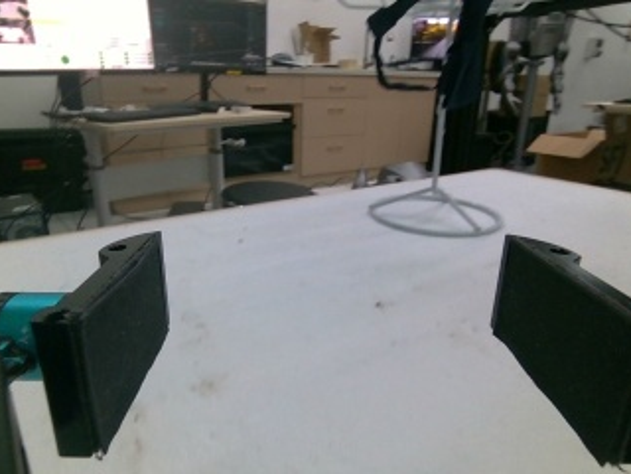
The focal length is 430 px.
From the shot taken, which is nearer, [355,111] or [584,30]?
[355,111]

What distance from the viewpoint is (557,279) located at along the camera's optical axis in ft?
0.276

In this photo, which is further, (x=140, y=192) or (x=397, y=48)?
(x=397, y=48)

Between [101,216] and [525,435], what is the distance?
6.041 feet

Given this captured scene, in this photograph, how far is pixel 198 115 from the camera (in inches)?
65.31

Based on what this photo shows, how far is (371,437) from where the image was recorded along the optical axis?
181 mm

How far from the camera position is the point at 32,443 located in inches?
6.53

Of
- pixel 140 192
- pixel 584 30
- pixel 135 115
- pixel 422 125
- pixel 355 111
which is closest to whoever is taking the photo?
pixel 135 115

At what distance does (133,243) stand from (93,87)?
2709mm

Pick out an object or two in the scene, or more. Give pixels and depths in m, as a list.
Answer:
- cloth (464, 60): 0.414 m

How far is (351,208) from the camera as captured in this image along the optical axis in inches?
19.60

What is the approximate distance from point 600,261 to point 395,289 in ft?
0.628

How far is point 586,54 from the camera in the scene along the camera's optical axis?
4.295m

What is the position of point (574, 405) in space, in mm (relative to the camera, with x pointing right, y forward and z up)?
(46, 78, -30)

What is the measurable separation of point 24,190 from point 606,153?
3046 millimetres

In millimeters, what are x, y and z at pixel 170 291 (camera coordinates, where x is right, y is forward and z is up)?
(-101, 293, -38)

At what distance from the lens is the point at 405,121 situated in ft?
11.532

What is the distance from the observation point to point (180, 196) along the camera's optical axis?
258.0 centimetres
